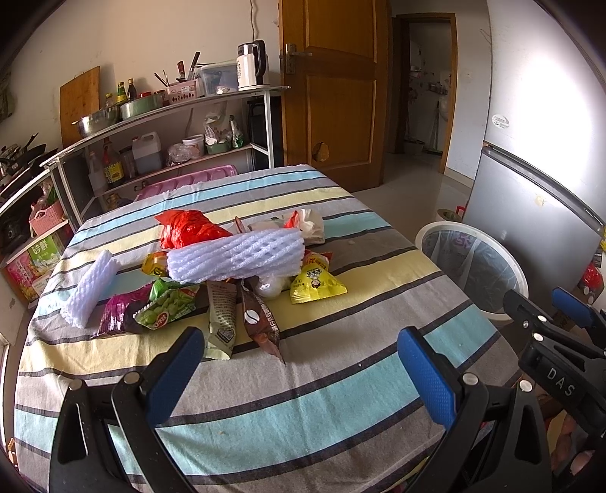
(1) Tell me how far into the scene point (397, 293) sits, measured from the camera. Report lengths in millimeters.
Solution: Depth: 220 millimeters.
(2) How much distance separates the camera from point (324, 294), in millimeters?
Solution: The depth is 211 millimeters.
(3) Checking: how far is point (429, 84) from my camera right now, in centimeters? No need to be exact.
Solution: It's roughly 227 centimeters from the lens.
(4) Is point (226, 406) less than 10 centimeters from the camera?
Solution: no
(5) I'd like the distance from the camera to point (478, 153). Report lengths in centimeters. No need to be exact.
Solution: About 163 centimeters.
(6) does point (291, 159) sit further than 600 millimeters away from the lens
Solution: yes
